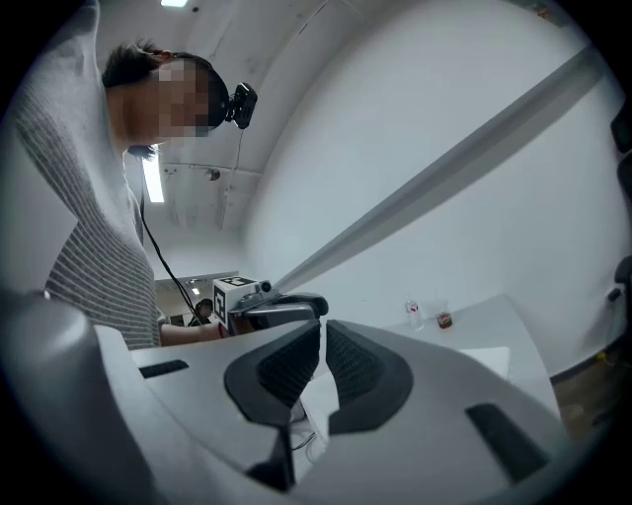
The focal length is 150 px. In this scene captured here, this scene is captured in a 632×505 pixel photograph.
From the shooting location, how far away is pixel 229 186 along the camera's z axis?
6.585ft

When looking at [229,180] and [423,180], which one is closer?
[423,180]

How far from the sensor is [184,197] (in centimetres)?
197.4

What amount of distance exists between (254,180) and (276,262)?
1.448 metres

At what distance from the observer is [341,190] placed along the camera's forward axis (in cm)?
101.3

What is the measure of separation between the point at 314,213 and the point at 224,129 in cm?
161.7

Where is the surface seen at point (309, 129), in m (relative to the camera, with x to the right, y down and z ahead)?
(-0.091, -1.173, 1.236)

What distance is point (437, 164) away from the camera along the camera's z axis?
56.0 centimetres

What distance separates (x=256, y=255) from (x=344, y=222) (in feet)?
6.264

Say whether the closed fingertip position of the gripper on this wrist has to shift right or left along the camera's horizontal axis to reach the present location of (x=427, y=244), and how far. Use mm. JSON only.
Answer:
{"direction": "right", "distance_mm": 596}

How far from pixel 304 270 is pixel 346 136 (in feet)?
4.152

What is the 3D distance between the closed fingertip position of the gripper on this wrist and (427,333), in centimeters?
83.9

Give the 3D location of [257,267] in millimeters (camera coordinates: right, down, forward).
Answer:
(-1045, 320, 2416)

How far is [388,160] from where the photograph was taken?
72.9cm

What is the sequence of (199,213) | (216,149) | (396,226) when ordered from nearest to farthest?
(396,226) < (216,149) < (199,213)

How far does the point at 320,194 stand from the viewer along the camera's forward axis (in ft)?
3.863

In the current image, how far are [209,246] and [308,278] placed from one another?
8.203 ft

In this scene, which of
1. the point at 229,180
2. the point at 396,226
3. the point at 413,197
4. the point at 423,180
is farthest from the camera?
the point at 229,180

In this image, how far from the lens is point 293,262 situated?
1.529 meters

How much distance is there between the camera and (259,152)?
1.810 meters

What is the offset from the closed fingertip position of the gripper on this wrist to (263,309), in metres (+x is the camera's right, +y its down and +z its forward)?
(-0.066, 0.026, 0.075)

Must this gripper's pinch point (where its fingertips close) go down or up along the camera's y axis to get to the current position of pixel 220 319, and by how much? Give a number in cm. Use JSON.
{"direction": "down", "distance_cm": 6.0}

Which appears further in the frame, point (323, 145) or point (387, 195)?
point (323, 145)

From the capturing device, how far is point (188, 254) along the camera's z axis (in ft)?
7.771

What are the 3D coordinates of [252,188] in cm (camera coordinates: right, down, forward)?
(-115.3, -104.4, 236.3)

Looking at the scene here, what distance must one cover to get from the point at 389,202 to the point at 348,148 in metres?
0.508

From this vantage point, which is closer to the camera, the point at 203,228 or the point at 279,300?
the point at 279,300
